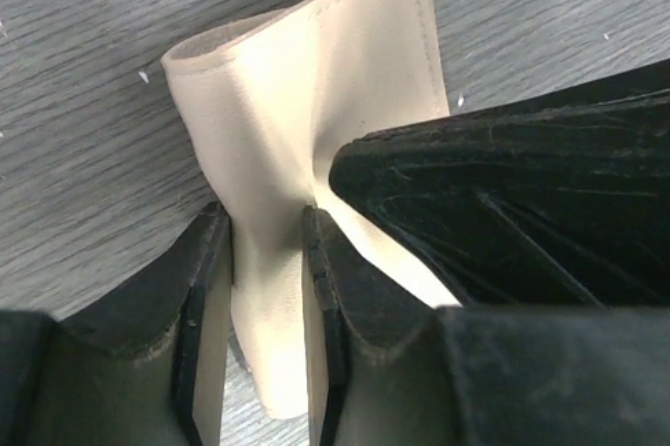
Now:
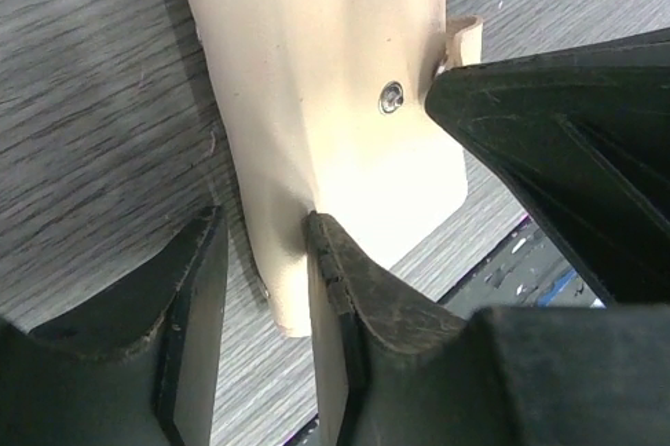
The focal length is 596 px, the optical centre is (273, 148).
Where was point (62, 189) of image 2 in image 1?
hidden
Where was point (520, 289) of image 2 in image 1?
hidden
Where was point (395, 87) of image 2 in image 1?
hidden
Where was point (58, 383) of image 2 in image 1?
on the gripper
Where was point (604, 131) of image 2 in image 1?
moved
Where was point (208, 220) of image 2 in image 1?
on the gripper
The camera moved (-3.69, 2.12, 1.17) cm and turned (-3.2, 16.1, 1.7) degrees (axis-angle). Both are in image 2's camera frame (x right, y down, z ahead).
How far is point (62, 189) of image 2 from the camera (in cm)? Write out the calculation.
Match in image 1: hidden, so can't triangulate
Estimated depth ≈ 12.4 cm
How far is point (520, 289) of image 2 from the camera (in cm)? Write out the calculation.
Match in image 1: hidden, so can't triangulate
Estimated depth ≈ 28.7 cm
